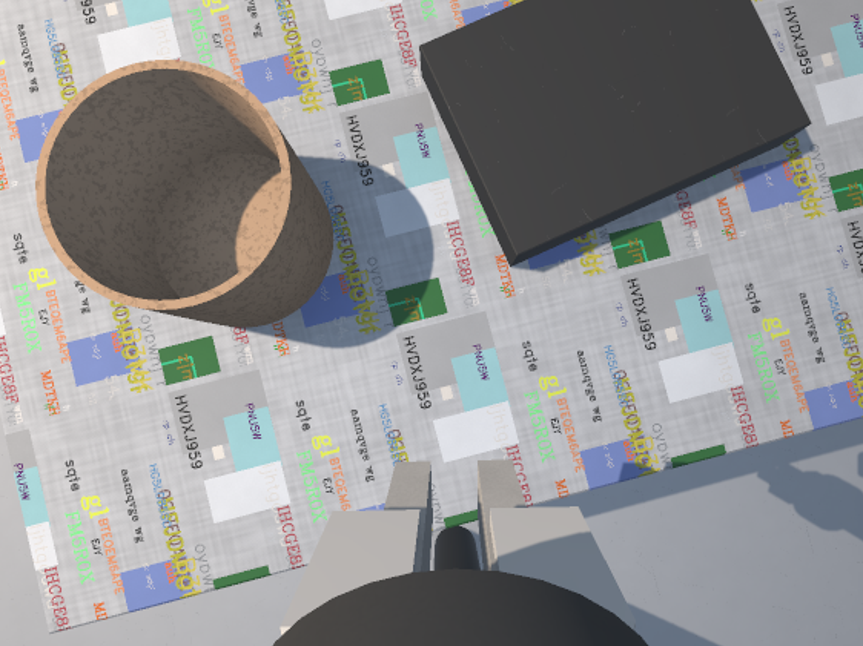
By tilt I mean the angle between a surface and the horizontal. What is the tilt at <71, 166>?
90°
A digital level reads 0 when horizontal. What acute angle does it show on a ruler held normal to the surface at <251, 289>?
0°
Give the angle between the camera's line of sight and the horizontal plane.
82°
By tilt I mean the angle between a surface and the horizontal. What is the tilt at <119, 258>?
89°
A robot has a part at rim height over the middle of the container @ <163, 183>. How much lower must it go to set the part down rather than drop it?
7.3 cm
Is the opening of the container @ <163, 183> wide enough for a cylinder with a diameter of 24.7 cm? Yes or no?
No
